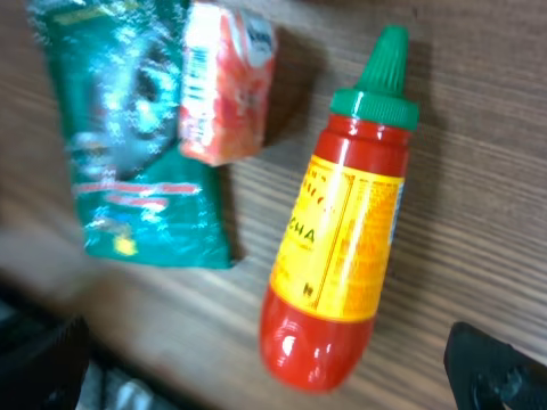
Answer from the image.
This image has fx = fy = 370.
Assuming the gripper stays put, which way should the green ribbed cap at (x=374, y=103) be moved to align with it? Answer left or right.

left

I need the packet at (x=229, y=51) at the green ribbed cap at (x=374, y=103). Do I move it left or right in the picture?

right

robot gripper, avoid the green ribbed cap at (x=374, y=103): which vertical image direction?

down

